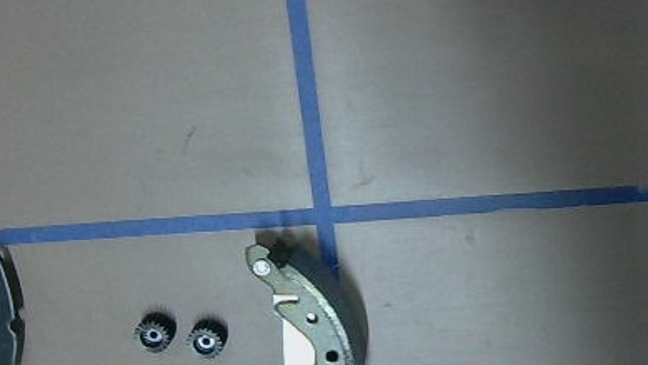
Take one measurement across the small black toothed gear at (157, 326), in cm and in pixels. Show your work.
True span ~ 2.3 cm
Opposite edges: (146, 349), (164, 313)
Apparent span = sqrt((164 - 146)**2 + (349 - 313)**2) = 40 px
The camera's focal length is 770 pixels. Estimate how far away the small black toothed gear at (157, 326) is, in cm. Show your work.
Depth = focal length * true span / apparent span = 770 * 2.3 / 40 = 44.3 cm
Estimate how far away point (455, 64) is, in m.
0.414
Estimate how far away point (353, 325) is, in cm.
44.4
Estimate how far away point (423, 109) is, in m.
0.422
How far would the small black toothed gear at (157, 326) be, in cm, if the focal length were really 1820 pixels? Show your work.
Depth = focal length * true span / apparent span = 1820 * 2.3 / 40 = 104.7 cm
